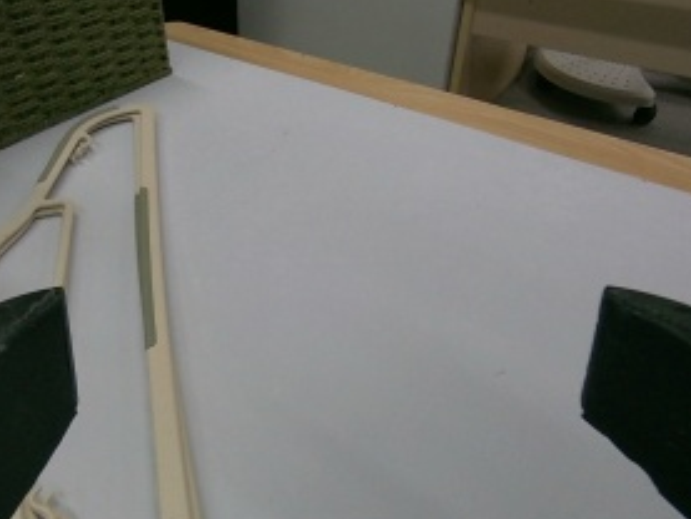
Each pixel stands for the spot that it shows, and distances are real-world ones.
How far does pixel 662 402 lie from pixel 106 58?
19.57 inches

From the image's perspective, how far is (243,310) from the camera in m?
0.29

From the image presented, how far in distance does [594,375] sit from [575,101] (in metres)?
1.98

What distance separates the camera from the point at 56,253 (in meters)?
0.32

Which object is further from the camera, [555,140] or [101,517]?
[555,140]

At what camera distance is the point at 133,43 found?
0.48 meters

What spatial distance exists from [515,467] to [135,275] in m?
0.22

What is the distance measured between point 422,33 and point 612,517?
1.46 meters

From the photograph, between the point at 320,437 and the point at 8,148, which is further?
the point at 8,148

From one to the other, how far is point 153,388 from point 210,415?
0.102 ft

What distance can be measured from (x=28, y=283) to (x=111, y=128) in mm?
193

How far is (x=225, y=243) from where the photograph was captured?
1.102 feet

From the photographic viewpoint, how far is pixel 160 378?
0.25 m

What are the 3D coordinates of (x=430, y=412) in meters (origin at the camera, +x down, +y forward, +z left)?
(0.070, 0.252, -0.038)

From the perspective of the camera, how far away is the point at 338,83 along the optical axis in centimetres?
56.4

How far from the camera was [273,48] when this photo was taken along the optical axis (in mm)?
634

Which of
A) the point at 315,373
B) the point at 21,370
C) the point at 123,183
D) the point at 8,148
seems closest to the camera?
the point at 21,370

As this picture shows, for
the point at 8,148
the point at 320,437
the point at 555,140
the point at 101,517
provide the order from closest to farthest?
the point at 101,517, the point at 320,437, the point at 8,148, the point at 555,140

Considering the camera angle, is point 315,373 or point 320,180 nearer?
point 315,373

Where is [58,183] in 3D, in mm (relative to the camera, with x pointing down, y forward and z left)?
(-57, 380, 213)

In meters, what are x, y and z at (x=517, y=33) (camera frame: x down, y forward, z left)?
(-0.562, 1.419, -0.422)

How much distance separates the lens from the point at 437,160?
418 mm

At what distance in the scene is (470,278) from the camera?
1.054ft
